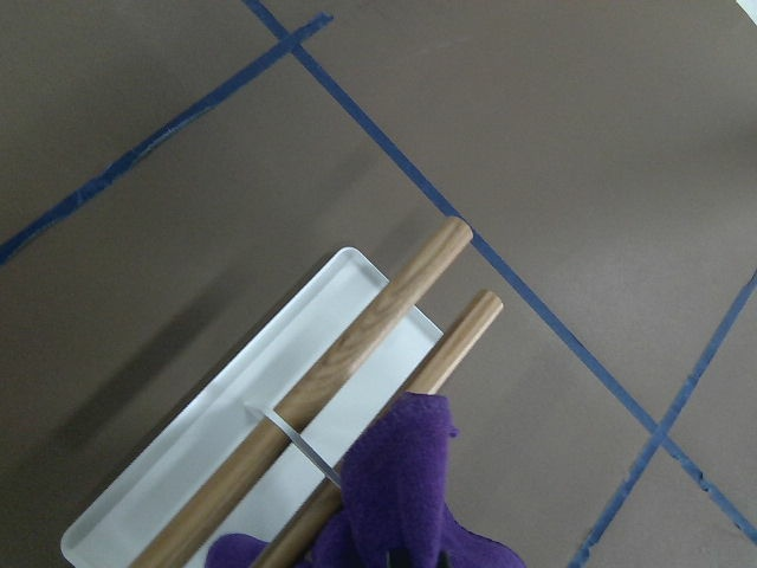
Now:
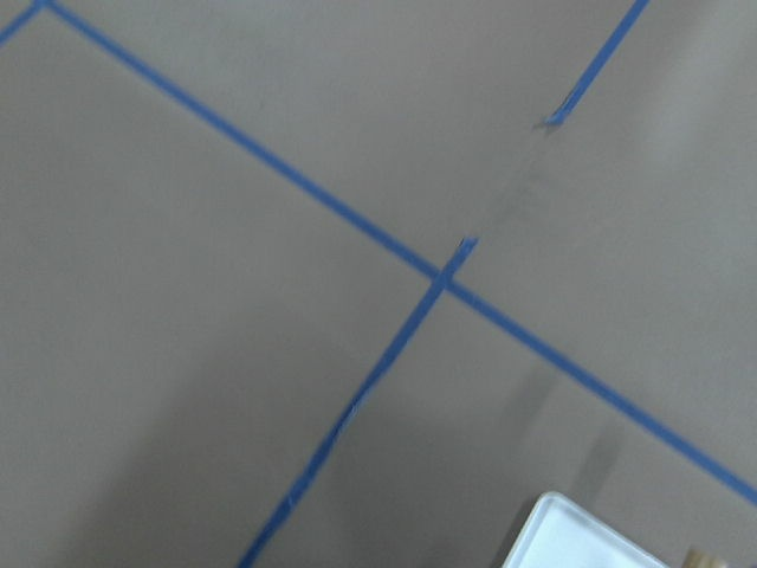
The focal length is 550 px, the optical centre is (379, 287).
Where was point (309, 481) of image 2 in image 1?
[105, 185]
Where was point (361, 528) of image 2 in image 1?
[151, 241]
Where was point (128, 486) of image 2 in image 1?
out of view
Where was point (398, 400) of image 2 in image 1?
[218, 136]
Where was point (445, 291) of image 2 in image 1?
[289, 53]
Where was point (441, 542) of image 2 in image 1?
[232, 271]
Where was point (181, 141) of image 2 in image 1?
out of view
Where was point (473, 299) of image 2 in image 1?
[316, 68]
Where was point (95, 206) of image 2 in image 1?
out of view
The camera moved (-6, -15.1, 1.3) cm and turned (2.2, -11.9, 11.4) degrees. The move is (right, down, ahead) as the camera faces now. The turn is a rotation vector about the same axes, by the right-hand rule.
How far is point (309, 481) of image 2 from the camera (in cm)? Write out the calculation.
In image 1: (105, 185)
Lens distortion: small
With the camera's turn undone = (105, 185) rotated by (-2.2, 11.9, -11.4) degrees = (225, 254)
Parallax in y = 254 - 481 = -227 px
Pixels from centre = 254 - 287 = -33 px
Depth = (focal length * move down - pixels from centre * move ahead) / parallax = (550 * (-15.1) - (-33) * 1.3) / (-227) = (-8305 - (-42.9)) / (-227) = -8262.1 / (-227) = 36.4 cm
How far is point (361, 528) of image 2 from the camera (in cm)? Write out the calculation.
In image 1: (151, 241)
Lens distortion: small
With the camera's turn undone = (151, 241) rotated by (-2.2, 11.9, -11.4) degrees = (273, 296)
Parallax in y = 296 - 528 = -232 px
Pixels from centre = 296 - 287 = 9 px
Depth = (focal length * move down - pixels from centre * move ahead) / parallax = (550 * (-15.1) - 9 * 1.3) / (-232) = (-8305 - 11.7) / (-232) = -8316.7 / (-232) = 35.8 cm
